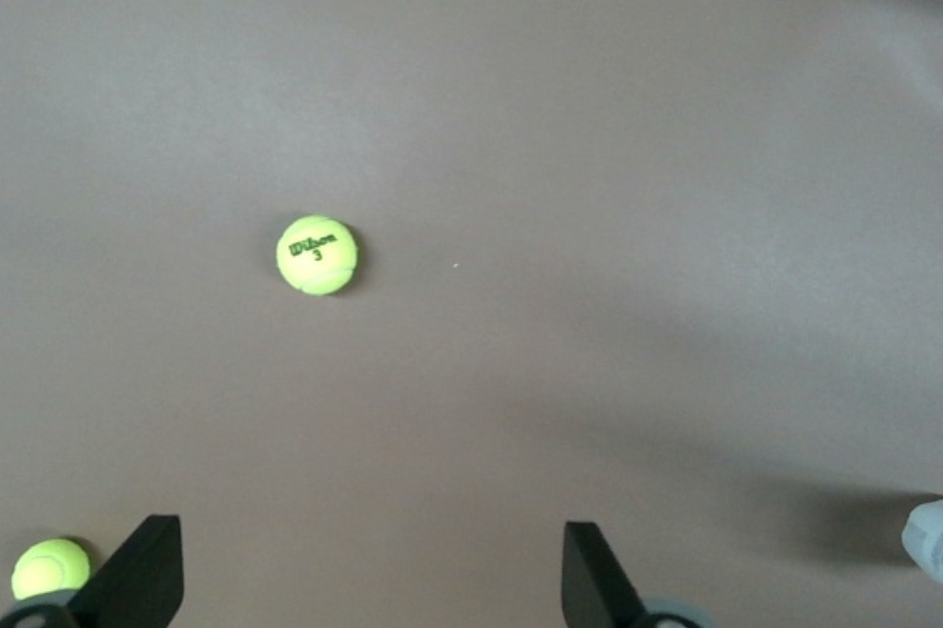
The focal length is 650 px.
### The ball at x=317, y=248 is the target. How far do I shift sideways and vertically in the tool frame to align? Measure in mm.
The gripper should go 71 mm to the left and 83 mm up.

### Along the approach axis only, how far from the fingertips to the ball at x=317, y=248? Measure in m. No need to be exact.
That'd be 0.39 m.

